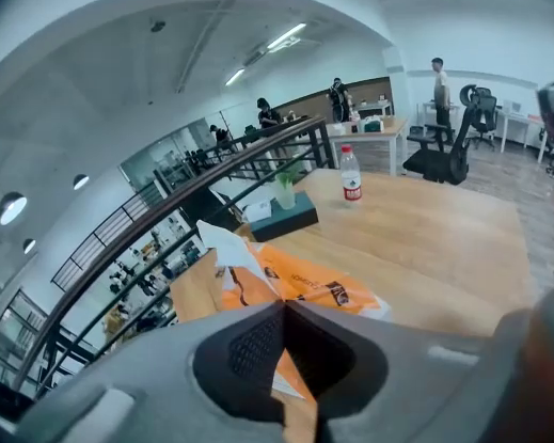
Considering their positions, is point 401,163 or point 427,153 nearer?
point 427,153

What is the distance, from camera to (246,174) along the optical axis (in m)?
3.50

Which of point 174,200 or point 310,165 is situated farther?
point 310,165

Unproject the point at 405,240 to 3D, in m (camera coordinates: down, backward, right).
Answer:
(0.055, -0.381, 0.364)

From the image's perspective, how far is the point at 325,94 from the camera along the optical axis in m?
4.12

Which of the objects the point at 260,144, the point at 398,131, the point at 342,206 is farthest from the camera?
the point at 398,131

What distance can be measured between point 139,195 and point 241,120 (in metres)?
4.86

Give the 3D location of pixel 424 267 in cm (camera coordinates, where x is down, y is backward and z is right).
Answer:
(11.4, -30.1, 36.2)

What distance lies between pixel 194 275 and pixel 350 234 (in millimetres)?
598

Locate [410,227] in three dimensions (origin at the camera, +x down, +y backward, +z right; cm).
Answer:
(1.9, -40.3, 40.7)

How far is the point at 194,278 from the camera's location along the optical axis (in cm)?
57.9

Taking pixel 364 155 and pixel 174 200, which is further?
pixel 364 155

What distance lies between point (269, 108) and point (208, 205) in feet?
12.49

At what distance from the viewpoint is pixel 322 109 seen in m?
4.53

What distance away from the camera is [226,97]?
17.422 ft

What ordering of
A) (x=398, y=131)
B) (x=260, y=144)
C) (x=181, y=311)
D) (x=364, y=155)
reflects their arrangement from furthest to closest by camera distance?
(x=364, y=155) → (x=398, y=131) → (x=260, y=144) → (x=181, y=311)

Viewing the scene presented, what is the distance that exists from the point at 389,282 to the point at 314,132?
1511 mm

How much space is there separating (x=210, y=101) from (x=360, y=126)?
6.25m

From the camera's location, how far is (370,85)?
3196mm

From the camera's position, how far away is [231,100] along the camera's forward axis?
5.43 m

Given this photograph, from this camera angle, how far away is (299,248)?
0.52 metres

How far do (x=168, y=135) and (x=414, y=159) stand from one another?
692.0 centimetres

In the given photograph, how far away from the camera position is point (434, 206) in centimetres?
41.4
